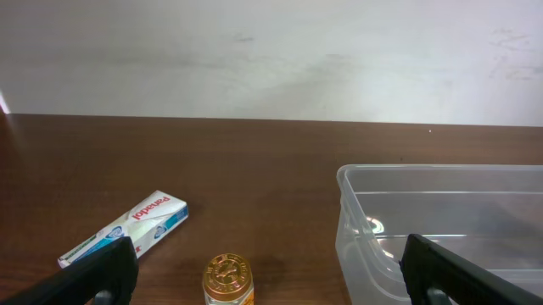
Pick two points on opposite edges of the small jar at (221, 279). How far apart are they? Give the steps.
Physical size ≈ 4.0 cm
Edge pixels: (203, 279), (252, 279)
Size in pixels = 252 - 203 = 49 px
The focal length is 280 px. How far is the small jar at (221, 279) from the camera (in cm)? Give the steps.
Depth = focal length × physical size / size in pixels = 280 × 4.0 / 49 = 22.9 cm
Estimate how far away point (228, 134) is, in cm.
57.2
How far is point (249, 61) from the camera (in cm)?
58.6
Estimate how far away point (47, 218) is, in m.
0.34
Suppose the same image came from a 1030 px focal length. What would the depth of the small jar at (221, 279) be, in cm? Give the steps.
Depth = focal length × physical size / size in pixels = 1030 × 4.0 / 49 = 84.1 cm
